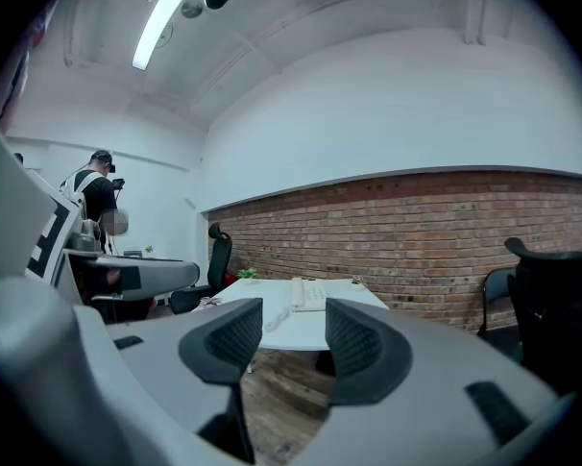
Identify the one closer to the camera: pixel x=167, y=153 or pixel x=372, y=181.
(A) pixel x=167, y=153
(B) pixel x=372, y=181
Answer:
(B)
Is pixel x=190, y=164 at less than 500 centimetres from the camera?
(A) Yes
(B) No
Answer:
(A)
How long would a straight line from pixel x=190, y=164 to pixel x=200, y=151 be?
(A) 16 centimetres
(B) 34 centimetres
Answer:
(B)
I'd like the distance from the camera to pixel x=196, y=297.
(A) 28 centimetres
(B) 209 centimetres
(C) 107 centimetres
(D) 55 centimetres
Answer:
(C)
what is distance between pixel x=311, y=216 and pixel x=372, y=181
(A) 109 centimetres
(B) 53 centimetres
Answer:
(B)
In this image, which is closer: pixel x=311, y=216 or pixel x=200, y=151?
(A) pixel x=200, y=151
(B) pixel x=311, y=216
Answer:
(B)
